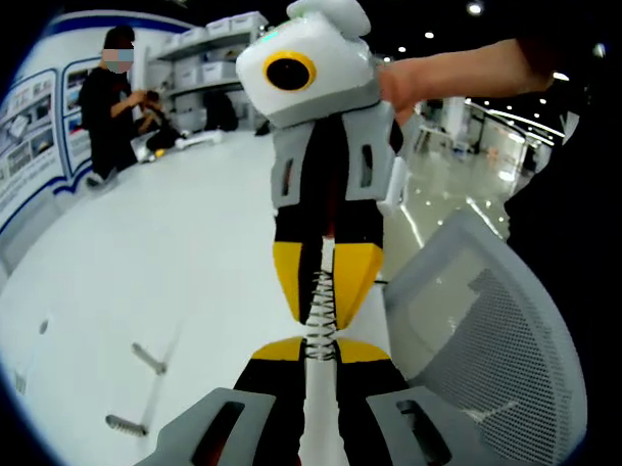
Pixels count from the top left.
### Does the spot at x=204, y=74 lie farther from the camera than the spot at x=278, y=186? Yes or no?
Yes

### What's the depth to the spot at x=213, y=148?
98.0 centimeters

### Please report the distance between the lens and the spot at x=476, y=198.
300.4 centimeters

